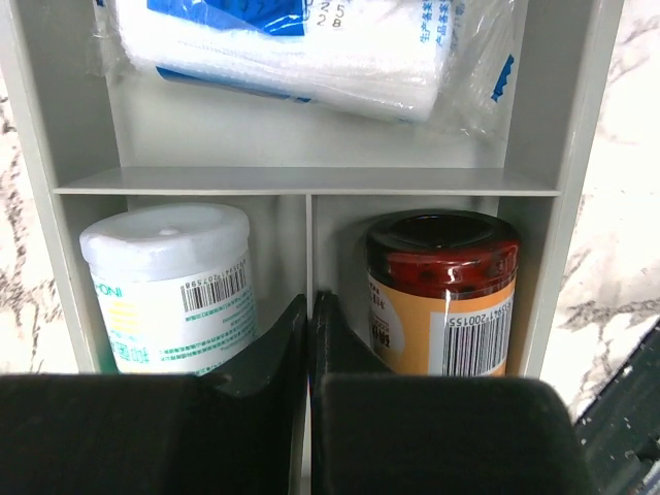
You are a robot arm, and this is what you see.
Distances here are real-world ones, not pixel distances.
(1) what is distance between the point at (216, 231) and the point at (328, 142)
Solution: 55 millimetres
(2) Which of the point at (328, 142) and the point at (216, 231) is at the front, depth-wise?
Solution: the point at (216, 231)
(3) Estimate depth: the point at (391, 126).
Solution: 145 millimetres
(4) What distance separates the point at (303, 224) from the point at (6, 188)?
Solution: 133 millimetres
